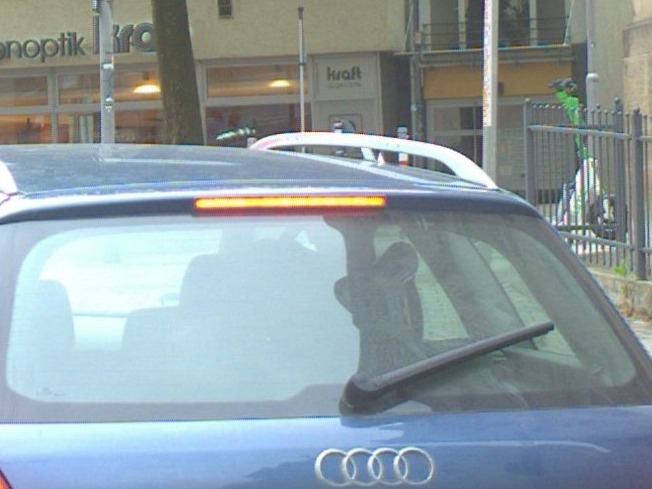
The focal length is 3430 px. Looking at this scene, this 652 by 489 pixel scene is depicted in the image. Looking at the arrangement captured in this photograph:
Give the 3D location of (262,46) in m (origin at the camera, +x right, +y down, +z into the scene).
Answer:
(-1.07, -3.32, 57.90)

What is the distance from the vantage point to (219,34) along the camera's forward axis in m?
50.5

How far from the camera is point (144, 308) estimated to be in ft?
18.3

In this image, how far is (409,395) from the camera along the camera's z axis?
18.1ft

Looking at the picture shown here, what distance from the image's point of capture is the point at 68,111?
196 feet

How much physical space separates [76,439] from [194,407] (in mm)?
204

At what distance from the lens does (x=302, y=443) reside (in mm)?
5433

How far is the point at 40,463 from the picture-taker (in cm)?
534

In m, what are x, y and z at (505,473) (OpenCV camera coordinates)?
(0.29, 0.36, 5.50)

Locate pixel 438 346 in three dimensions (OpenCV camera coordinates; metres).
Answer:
(0.18, 0.17, 5.63)

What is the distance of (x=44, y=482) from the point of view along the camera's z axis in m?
5.37

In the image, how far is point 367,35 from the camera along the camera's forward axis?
5735cm

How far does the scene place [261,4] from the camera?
190 ft
